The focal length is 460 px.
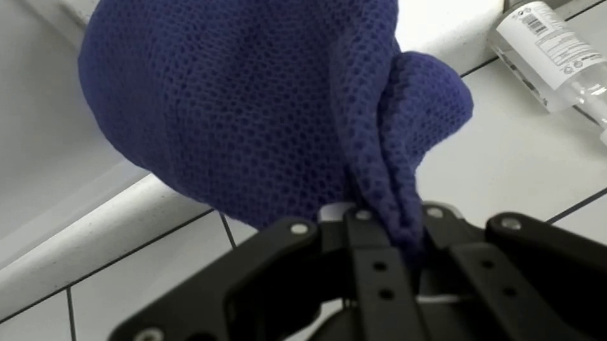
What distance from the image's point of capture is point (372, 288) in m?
0.091

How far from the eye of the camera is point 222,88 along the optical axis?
0.569 feet

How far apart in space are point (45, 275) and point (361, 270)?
52.9 cm

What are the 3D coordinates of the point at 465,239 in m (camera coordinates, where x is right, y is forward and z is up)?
(0.040, 0.119, -0.017)

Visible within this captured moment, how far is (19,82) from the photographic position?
13.51 inches

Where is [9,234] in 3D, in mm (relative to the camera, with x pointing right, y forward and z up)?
(-288, 449, -62)

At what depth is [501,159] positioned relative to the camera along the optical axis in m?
0.503

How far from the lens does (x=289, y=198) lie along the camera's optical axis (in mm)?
158

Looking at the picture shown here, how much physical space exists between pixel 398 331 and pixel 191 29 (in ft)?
0.474

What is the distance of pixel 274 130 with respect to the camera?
0.163m

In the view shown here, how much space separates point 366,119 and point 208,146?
0.203 feet

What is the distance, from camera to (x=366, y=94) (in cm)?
14.2

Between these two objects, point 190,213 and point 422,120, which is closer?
point 422,120

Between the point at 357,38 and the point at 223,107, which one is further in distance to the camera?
the point at 223,107

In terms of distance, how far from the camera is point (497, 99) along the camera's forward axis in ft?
1.777

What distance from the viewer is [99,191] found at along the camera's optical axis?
44.5cm

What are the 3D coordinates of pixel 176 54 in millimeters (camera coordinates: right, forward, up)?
(-49, 176, 45)

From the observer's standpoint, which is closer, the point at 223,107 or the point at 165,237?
the point at 223,107

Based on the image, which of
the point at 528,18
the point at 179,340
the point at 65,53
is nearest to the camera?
the point at 179,340

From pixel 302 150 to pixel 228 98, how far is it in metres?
0.036

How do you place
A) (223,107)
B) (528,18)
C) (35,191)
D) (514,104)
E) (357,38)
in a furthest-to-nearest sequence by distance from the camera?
(514,104)
(528,18)
(35,191)
(223,107)
(357,38)

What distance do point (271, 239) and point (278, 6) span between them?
4.24 inches

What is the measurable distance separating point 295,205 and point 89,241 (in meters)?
0.427
